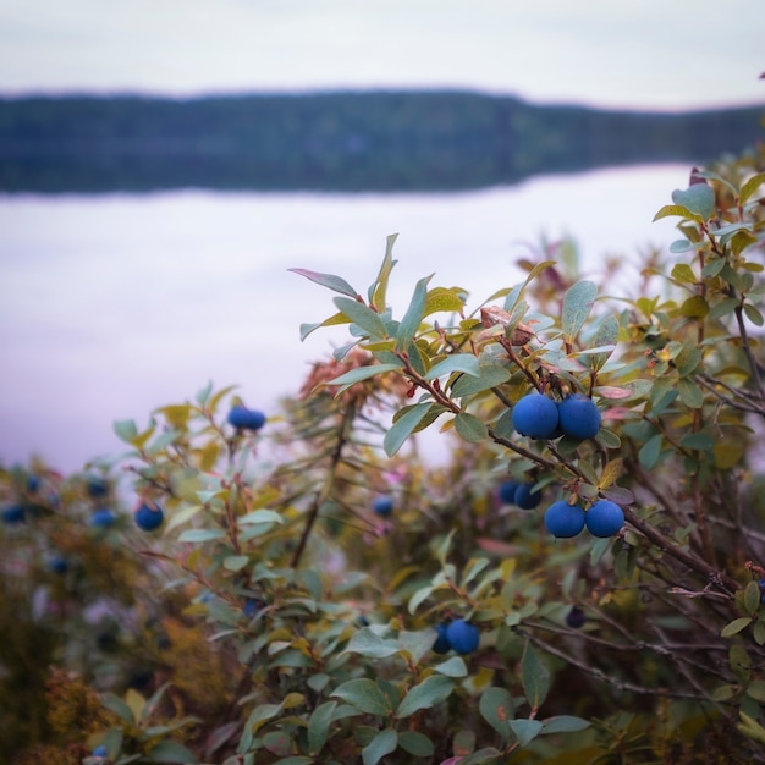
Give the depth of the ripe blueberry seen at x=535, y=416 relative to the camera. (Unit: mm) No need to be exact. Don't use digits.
Two hundred thirty-one millimetres.

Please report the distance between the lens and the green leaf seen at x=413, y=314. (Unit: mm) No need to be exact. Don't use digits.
Two hundred thirty-eight millimetres.

